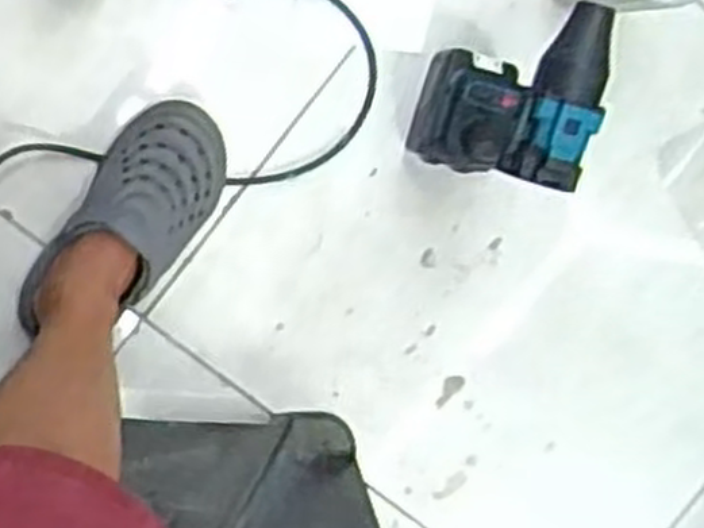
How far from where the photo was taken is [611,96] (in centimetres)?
127.2

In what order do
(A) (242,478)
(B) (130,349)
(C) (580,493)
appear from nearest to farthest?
(A) (242,478) → (B) (130,349) → (C) (580,493)

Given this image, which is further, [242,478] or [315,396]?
[315,396]

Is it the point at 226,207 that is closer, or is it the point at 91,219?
the point at 91,219

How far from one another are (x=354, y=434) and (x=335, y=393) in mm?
46

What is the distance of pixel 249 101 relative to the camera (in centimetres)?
107.4

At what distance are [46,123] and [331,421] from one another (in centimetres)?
42.2

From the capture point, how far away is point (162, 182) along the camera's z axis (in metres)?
1.00

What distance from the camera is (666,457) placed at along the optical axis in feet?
4.26

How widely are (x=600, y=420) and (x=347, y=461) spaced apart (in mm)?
295

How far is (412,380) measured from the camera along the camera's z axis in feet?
3.83

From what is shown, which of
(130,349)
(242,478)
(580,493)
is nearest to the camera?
(242,478)

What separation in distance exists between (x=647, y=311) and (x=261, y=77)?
506 millimetres

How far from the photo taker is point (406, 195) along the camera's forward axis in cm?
114.1

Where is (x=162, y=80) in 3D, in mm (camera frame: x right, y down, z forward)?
(-185, -181, 1048)

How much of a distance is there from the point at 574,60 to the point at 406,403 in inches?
16.32

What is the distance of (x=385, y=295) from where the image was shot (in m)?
1.15

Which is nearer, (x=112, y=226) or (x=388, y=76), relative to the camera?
(x=112, y=226)

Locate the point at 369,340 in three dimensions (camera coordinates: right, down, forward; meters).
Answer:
(0.015, 0.079, 1.150)

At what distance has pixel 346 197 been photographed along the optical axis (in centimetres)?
111.9

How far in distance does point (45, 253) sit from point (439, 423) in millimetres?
455

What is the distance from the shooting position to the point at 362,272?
3.729 feet

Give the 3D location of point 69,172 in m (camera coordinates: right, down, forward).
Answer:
(-0.272, -0.089, 1.019)
